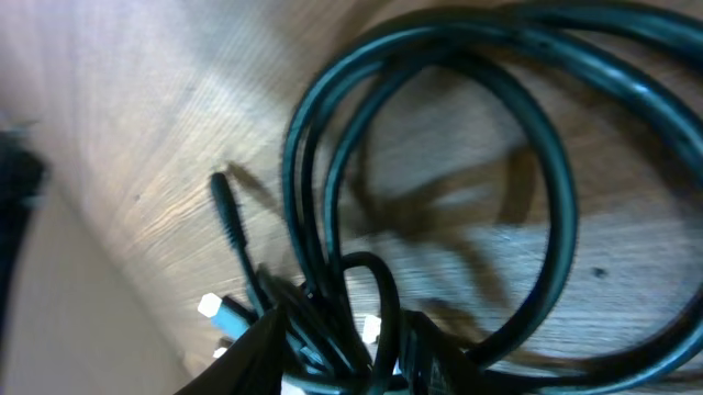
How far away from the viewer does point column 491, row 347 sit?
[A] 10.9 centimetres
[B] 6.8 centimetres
A
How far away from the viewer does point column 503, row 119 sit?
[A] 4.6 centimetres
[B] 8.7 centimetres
B
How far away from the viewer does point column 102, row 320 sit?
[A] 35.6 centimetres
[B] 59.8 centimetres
B
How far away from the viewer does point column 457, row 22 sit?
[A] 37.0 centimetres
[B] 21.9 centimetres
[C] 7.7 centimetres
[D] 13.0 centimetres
C
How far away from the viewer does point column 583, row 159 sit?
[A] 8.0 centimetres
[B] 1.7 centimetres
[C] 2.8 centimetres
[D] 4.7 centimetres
A
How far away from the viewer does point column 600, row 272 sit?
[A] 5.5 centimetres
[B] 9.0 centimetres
B
